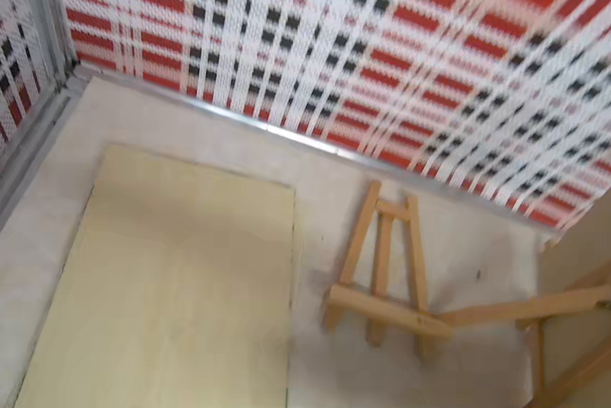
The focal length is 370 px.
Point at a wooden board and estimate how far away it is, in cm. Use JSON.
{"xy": [165, 340], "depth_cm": 45.4}
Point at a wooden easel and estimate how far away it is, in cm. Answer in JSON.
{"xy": [603, 290], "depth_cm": 39.8}
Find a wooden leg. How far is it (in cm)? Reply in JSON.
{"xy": [332, 317], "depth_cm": 52.7}
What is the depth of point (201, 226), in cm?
54.2
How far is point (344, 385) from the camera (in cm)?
49.9
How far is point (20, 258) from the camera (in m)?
0.457
